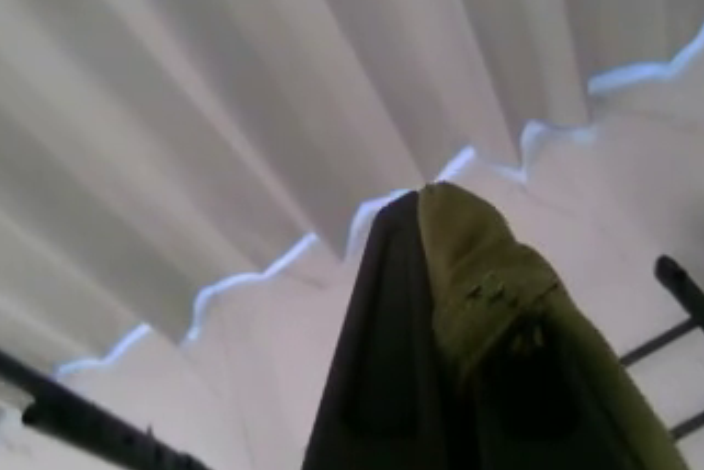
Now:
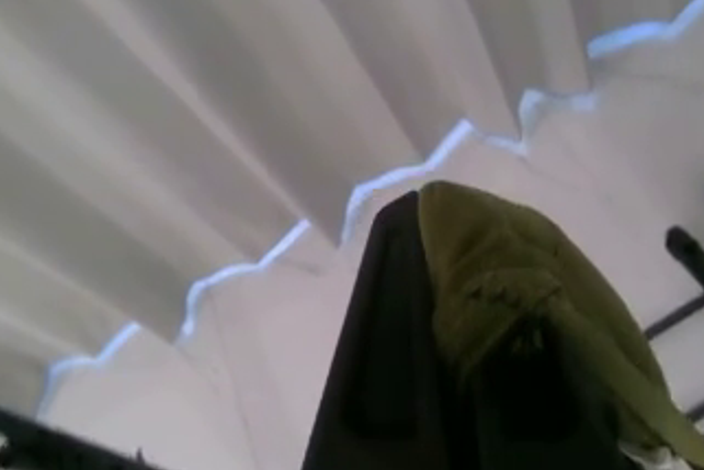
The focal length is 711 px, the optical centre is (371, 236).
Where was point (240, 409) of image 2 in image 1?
[239, 413]
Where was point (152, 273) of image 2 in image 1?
[162, 278]
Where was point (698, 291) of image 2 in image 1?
[684, 317]
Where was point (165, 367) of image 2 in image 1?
[169, 371]
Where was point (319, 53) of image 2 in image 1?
[333, 76]
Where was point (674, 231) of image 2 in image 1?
[663, 260]
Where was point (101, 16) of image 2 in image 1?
[134, 30]
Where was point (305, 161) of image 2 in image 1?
[315, 178]
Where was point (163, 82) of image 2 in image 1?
[186, 95]
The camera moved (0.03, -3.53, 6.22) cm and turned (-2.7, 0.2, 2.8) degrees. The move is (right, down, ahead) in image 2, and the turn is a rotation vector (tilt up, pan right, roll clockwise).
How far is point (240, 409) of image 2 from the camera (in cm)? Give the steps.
Match in image 1: (239, 413)
Lens distortion: small
Corrected for the turn = (239, 413) rotated by (2.7, -0.2, -2.8) degrees = (246, 384)
Shift in y = 384 - 409 = -25 px
Pixels from centre = 384 - 236 = 148 px
Depth = (focal length * move down - pixels from centre * move ahead) / shift = (711 * (-3.53) - 148 * 6.22) / (-25) = (-2509.83 - 920.56) / (-25) = -3430.39 / (-25) = 137.2 cm
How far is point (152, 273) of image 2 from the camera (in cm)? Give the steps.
Match in image 1: (162, 278)
Lens distortion: small
Corrected for the turn = (162, 278) rotated by (2.7, -0.2, -2.8) degrees = (161, 255)
Shift in y = 255 - 273 = -18 px
Pixels from centre = 255 - 236 = 19 px
Depth = (focal length * move down - pixels from centre * move ahead) / shift = (711 * (-3.53) - 19 * 6.22) / (-18) = (-2509.83 - 118.18) / (-18) = -2628.01 / (-18) = 146.0 cm
